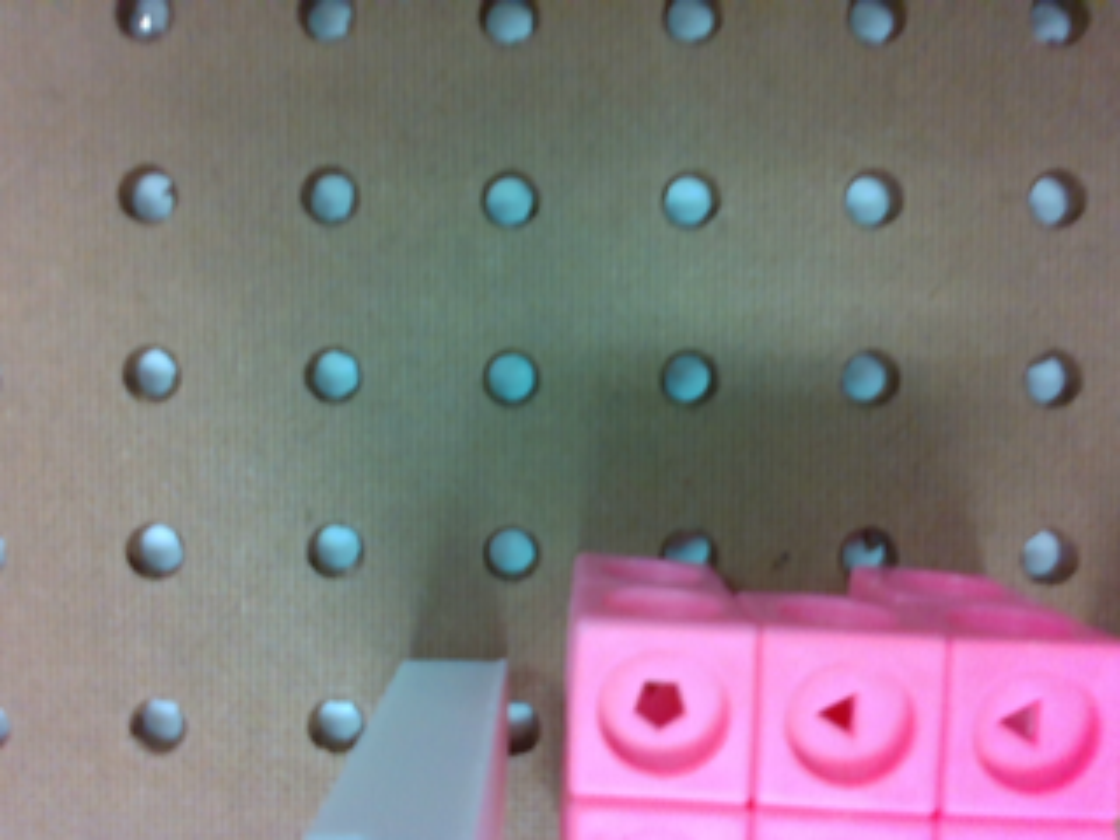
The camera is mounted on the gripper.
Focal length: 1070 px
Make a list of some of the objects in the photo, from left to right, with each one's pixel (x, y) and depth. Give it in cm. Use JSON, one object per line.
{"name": "pink plastic cube block", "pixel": [589, 568], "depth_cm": 14.4}
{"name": "pink plastic cube block", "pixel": [663, 680], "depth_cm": 11.5}
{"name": "pink plastic cube block", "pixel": [852, 694], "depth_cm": 11.4}
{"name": "pink plastic cube block", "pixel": [887, 586], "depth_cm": 14.0}
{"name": "pink plastic cube block", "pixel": [1034, 694], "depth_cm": 11.4}

